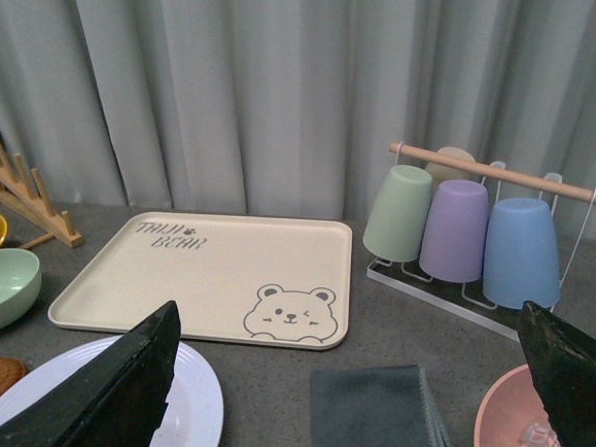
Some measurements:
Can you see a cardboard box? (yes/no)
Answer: No
Give a pixel on a cup rack, and its distance along the optical axis in m.
Answer: x=451, y=306, 0.51 metres
